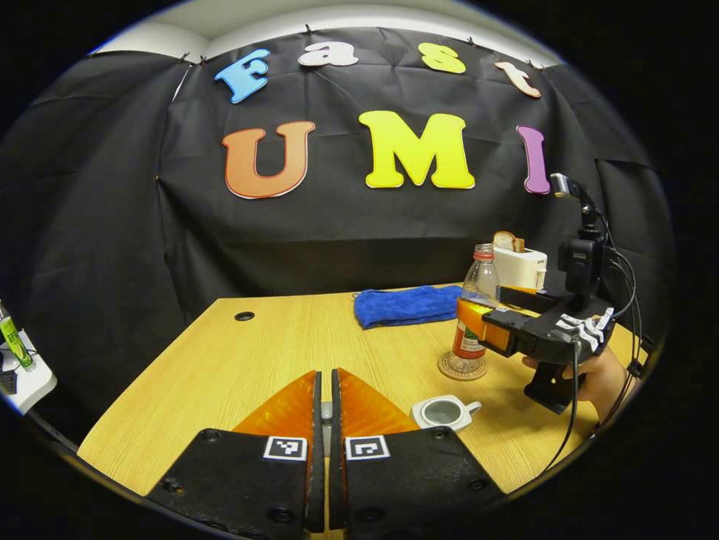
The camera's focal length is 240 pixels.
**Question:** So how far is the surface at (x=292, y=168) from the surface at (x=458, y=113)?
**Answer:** 60.0 cm.

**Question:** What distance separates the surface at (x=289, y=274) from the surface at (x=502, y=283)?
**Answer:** 61.6 cm.

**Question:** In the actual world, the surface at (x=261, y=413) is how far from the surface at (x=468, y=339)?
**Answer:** 30.7 cm.

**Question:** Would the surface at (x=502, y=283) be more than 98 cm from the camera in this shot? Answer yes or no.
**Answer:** No.

